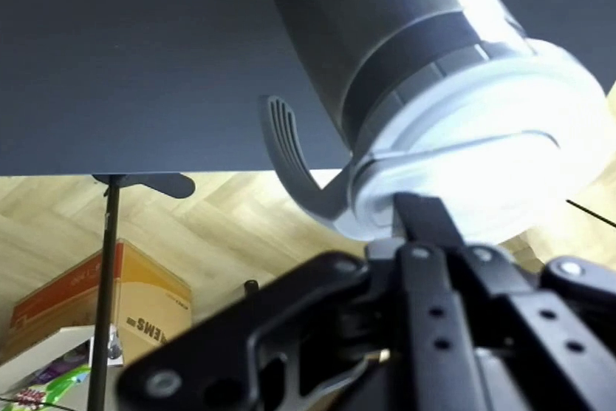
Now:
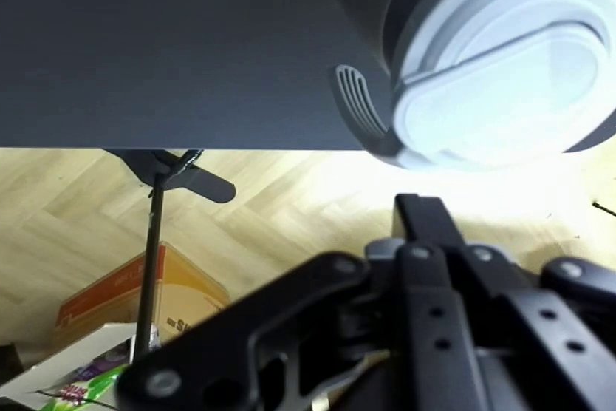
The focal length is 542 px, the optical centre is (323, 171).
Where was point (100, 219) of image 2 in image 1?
[53, 218]
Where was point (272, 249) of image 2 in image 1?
[234, 243]
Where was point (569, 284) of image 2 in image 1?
on the gripper
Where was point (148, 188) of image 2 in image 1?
[103, 185]
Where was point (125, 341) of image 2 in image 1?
[84, 343]
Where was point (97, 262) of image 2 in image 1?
[52, 261]
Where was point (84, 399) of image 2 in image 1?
[42, 403]
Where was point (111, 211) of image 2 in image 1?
[64, 209]
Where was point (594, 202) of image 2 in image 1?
hidden
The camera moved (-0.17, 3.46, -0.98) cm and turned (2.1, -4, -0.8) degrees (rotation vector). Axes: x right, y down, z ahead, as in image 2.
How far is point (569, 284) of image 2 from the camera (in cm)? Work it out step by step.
Match in image 1: it moves with the camera, so can't triangulate
Estimated depth ~ 11.5 cm
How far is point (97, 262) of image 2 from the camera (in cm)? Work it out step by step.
Match in image 1: (52, 261)
Lens distortion: small
Without the rotation = (52, 261) rotated by (-2.1, 4, 0.8) degrees = (95, 275)
Shift in y = 275 - 262 = 13 px
Pixels from centre = 275 - 171 = 104 px
Depth = (focal length * move down - pixels from centre * move ahead) / shift = (542 * 3.46 - 104 * (-0.98)) / 13 = (1875.32 - (-101.92)) / 13 = 1977.24 / 13 = 152.1 cm
